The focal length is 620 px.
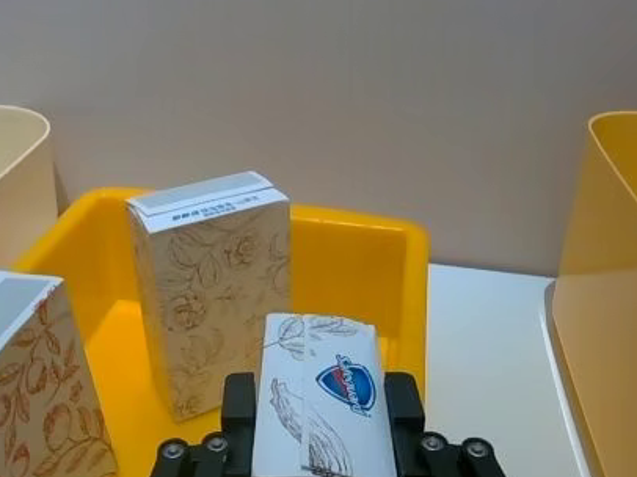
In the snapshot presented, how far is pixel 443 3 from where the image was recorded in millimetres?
337

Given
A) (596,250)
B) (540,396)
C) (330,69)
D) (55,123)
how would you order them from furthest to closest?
1. (55,123)
2. (330,69)
3. (540,396)
4. (596,250)

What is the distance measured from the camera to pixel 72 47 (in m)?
0.377

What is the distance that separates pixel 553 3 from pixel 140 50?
0.231 m

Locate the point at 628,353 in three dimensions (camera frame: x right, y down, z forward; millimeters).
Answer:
(122, 46, 247)

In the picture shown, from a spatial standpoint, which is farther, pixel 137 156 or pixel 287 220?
pixel 137 156

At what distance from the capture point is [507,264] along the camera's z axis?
0.412 m

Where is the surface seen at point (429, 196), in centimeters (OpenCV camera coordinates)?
(6.9, -2.6, 39.6)

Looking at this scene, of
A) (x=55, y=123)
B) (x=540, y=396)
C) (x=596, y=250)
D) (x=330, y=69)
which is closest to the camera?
(x=596, y=250)

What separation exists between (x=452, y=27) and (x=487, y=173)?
0.293ft

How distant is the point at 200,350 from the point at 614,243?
7.18 inches

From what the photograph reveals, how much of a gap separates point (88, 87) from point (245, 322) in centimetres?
21.1

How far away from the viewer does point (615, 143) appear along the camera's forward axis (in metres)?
0.331

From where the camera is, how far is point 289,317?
0.575 ft

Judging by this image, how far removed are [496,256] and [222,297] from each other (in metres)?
0.220

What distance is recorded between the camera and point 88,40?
0.373 m

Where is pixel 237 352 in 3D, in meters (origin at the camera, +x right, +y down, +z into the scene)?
(-0.037, 0.052, 0.276)

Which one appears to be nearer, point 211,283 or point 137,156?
point 211,283

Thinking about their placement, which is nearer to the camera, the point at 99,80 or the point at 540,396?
the point at 540,396

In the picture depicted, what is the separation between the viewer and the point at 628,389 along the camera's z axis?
0.246 metres

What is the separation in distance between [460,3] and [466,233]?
5.53 inches

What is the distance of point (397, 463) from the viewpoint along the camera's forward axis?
0.148 metres

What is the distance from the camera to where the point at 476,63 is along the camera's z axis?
0.350 metres
